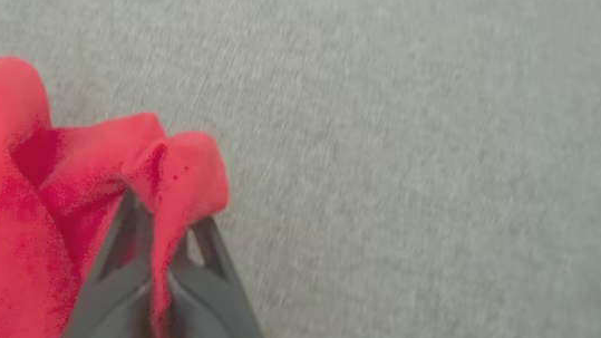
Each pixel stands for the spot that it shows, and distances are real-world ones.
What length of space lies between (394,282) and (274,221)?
0.112ft

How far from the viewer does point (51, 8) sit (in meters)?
0.192

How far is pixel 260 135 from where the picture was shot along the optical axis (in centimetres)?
17.2

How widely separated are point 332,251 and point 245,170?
0.034m

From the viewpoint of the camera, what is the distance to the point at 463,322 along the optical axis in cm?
15.0

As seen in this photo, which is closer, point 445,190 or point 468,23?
point 445,190

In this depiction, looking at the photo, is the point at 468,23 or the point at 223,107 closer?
the point at 223,107

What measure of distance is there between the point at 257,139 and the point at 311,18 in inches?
2.70

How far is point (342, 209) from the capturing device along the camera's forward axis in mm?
162

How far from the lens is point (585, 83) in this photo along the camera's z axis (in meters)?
0.219

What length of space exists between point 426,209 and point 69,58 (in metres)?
0.124

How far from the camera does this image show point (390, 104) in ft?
0.627

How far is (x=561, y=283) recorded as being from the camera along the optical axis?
0.534ft

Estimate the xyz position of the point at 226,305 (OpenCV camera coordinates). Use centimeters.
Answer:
(-1.0, 1.8, 7.3)

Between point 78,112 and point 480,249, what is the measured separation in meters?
0.123

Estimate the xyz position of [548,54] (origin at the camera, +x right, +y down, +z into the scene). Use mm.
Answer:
(91, -44, 227)

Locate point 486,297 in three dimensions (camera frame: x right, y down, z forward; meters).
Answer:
(0.046, 0.033, 0.156)

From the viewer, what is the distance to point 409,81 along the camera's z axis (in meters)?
0.200

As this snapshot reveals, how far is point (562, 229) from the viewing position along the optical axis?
17.4 cm
